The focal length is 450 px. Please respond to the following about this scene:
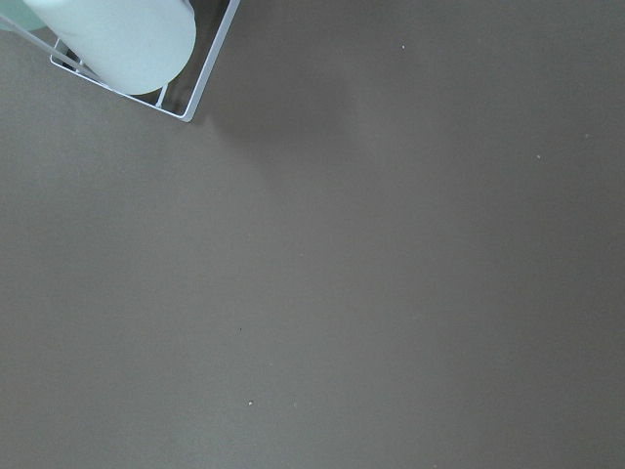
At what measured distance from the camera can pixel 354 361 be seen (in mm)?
373

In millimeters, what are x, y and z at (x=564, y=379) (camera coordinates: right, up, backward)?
(198, -112, -356)

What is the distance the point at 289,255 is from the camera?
1.237 feet

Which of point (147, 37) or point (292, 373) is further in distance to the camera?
point (292, 373)

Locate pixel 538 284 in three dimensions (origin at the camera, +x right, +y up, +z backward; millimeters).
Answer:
(177, -37, -357)

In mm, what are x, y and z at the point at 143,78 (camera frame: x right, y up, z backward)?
(-108, 101, -288)

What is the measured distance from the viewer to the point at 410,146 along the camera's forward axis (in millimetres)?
366

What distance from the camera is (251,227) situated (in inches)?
14.96

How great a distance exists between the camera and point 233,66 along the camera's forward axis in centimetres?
38.0

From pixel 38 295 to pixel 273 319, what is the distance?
0.694ft

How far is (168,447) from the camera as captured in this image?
39.0 centimetres

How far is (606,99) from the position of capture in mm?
350

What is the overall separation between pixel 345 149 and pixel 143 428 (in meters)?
0.294

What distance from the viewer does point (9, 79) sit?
40.1 centimetres

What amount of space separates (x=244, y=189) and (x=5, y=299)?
23.8cm

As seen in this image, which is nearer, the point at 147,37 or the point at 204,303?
the point at 147,37

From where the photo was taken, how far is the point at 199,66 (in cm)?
37.9

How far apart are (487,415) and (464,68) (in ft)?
0.909

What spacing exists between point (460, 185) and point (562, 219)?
8.3 cm

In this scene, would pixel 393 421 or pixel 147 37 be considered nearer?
pixel 147 37

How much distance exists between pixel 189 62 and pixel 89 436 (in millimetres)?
335
